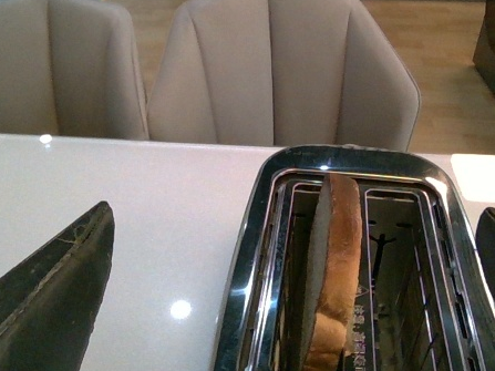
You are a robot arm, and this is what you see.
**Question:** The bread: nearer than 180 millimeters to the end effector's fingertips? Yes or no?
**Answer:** yes

